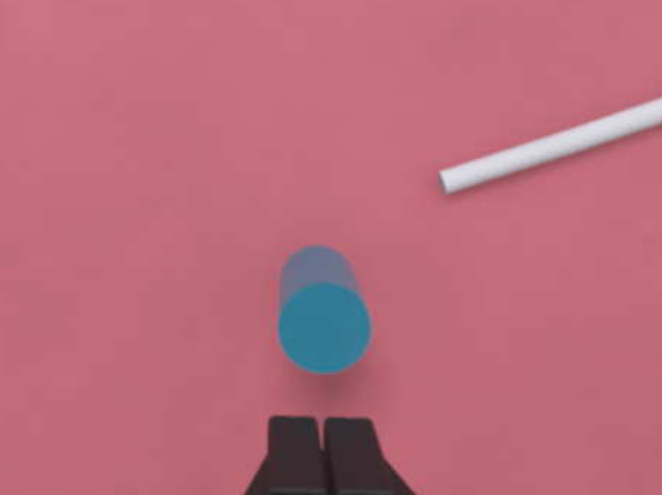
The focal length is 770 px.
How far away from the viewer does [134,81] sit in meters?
0.202

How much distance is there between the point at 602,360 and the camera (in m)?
0.223

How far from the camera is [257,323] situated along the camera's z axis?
216 mm

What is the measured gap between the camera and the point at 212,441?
0.728 ft

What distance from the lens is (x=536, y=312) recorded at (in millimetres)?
220

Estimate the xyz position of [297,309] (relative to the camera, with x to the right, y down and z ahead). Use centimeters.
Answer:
(-0.7, 1.4, 16.8)

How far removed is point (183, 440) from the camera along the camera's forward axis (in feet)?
0.726

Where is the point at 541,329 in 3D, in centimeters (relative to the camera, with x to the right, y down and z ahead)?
(5.8, 2.3, 22.1)

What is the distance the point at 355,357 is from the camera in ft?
0.561

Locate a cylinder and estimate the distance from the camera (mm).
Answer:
(321, 311), 169 mm

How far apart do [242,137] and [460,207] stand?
0.062m

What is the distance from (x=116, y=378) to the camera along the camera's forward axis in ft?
0.712
